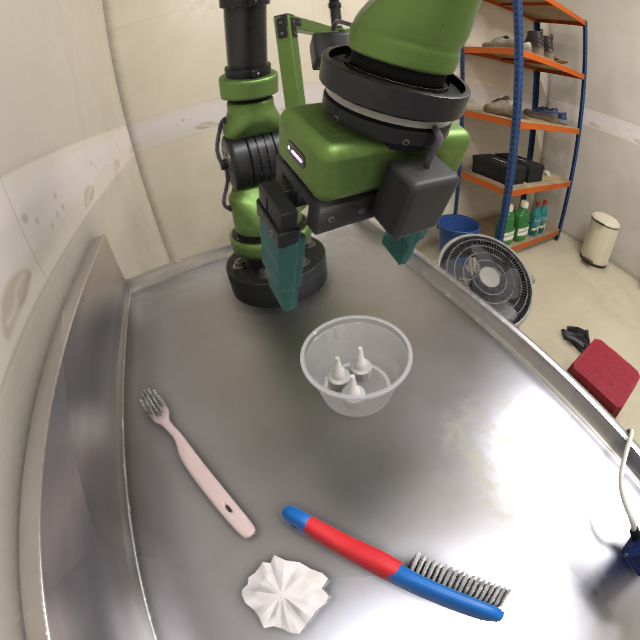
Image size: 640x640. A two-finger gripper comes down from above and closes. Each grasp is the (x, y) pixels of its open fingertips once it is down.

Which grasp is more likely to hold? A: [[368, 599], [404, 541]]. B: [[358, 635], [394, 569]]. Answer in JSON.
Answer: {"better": "A", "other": "finger_hits_object"}

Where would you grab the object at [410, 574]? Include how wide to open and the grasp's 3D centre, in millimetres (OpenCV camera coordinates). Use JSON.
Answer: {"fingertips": [[376, 590], [400, 550]], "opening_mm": 41, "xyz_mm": [57, 207, 212]}

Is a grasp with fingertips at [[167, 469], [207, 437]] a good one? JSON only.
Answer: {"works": true}

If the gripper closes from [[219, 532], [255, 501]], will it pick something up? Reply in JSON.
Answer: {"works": false, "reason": "off_balance"}

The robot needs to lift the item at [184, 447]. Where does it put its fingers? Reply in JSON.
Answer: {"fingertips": [[176, 469], [205, 448]]}

